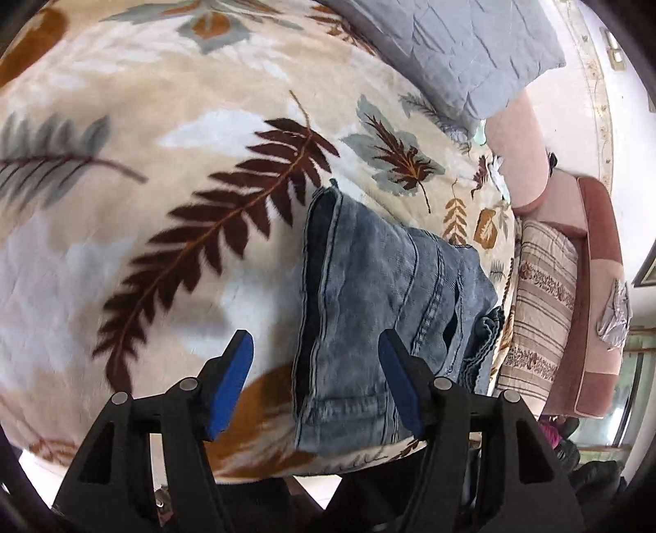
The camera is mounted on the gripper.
Taking 6 cm as the threshold, is the leaf-patterned blanket located at <163, 163> beyond it from the camera?
yes

I'd like the distance from the camera to the pink bolster located at <516, 143>. I need it in centimeters. No need to be exact. Just the number.
47

ok so the spot at <162, 366> and the faded blue jeans located at <369, 303>, which one is further away from the camera in this shot
faded blue jeans located at <369, 303>

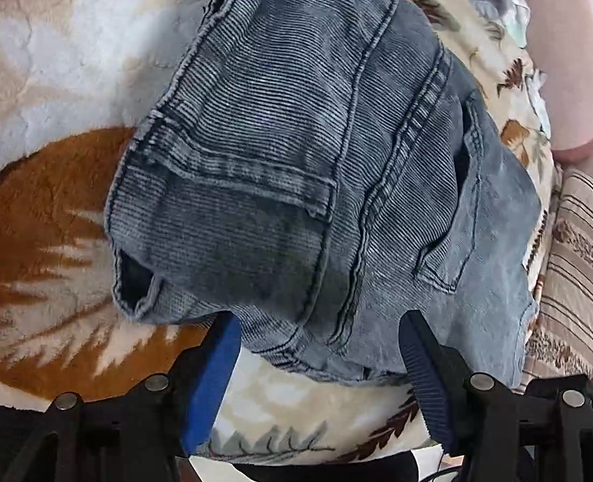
Taking 6 cm as the threshold, is the pants located at <313, 159> beyond it from the camera?
yes

I'd like the distance from the camera to the spot at <588, 333>. I need it in centimeters. No need to be exact. Just the number.
52

ok so the spot at <510, 462> and the spot at <289, 423>, which one is further away from the camera in this shot
spot at <289, 423>

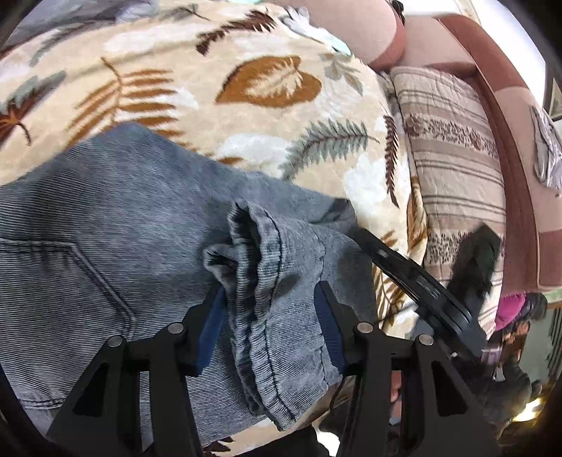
Taking 14 cm as the threshold, is the spot at <328, 264> beyond it from the camera?
yes

I'd like the distance from the camera to the leaf-patterned blanket located at <245, 116>. I need it in centimeters. No need to be exact. Just the number.
20

ok so the spot at <344, 399> and the bunched leg hems located at <260, 281>, which one is further away from the camera in this shot
spot at <344, 399>

